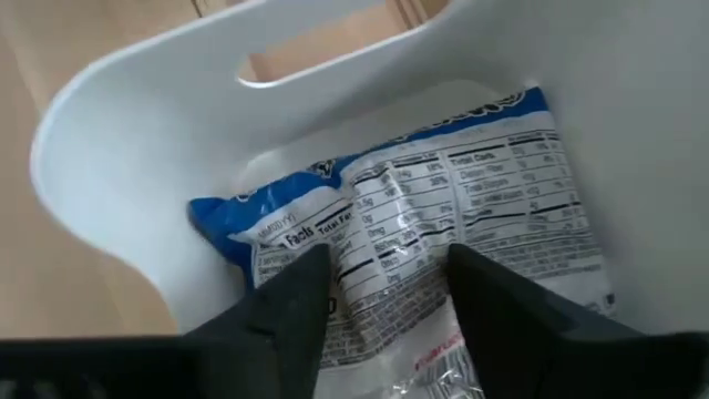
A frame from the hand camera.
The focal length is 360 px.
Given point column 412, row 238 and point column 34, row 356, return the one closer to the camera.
point column 34, row 356

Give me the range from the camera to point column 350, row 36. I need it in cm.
14.4

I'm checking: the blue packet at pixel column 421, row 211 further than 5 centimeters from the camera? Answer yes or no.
yes

